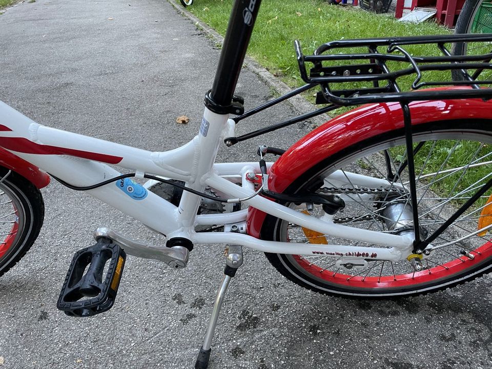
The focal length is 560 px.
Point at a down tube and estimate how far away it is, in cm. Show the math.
Pixel: (111, 191)
Endpoints: (27, 154), (178, 226)
Apparent size = √((178 − 27)² + (226 − 154)²) = 167 px
True size ≈ 26.4 cm
Depth = focal length × true size / apparent size = 560 × 26.4 / 167 = 88.5 cm
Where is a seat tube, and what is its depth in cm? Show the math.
Pixel: (202, 163)
Endpoints: (184, 225), (217, 114)
Apparent size = √((217 − 184)² + (225 − 114)²) = 116 px
True size ≈ 17.2 cm
Depth = focal length × true size / apparent size = 560 × 17.2 / 116 = 83.0 cm
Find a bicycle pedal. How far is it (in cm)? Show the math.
Pixel: (93, 280)
Endpoints: (70, 315), (114, 243)
Apparent size = √((114 − 70)² + (315 − 243)²) = 84 px
True size ≈ 12.6 cm
Depth = focal length × true size / apparent size = 560 × 12.6 / 84 = 84.0 cm
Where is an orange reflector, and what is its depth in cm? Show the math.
Pixel: (314, 235)
Endpoints: (302, 211), (322, 244)
Apparent size = √((322 − 302)² + (244 − 211)²) = 39 px
True size ≈ 6.5 cm
Depth = focal length × true size / apparent size = 560 × 6.5 / 39 = 93.3 cm
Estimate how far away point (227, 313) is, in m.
1.022
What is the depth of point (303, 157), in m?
0.810
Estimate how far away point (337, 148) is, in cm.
79.3
